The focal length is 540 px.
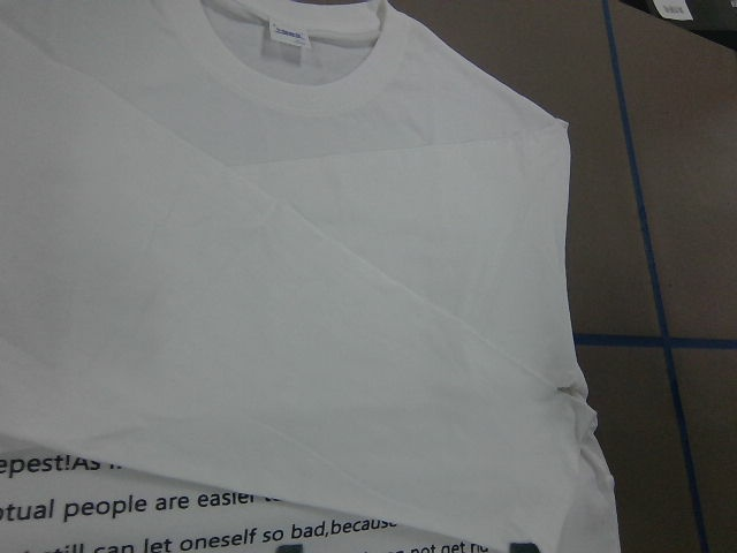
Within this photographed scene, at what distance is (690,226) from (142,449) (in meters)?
0.565

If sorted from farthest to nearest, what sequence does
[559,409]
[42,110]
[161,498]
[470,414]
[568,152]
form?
[568,152]
[559,409]
[470,414]
[42,110]
[161,498]

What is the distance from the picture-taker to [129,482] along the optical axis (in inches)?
11.32

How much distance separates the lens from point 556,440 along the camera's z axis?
414 millimetres

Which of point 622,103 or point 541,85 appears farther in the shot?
point 622,103

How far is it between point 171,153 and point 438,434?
0.260m

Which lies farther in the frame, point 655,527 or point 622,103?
point 622,103

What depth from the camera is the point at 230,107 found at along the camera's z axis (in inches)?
14.66

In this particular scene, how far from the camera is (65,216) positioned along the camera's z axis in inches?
12.12

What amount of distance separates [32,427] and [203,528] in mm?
104

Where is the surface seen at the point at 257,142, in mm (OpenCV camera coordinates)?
(-78, -96, 374)

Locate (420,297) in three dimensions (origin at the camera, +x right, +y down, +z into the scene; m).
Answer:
(0.038, 0.013, 0.397)

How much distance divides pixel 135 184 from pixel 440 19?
0.317 meters

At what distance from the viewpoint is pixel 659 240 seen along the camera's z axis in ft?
1.777

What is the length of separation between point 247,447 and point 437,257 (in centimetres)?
19.6

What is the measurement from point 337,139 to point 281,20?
0.331ft

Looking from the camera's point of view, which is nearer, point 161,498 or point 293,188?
point 161,498

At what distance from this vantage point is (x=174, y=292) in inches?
12.70

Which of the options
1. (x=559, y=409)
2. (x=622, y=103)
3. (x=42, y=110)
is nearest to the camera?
(x=42, y=110)

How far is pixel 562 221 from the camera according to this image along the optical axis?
48.3 centimetres

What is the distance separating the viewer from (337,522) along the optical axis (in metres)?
0.328

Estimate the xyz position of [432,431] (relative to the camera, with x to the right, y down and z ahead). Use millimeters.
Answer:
(44, 105, 371)

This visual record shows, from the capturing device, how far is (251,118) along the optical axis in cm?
37.8
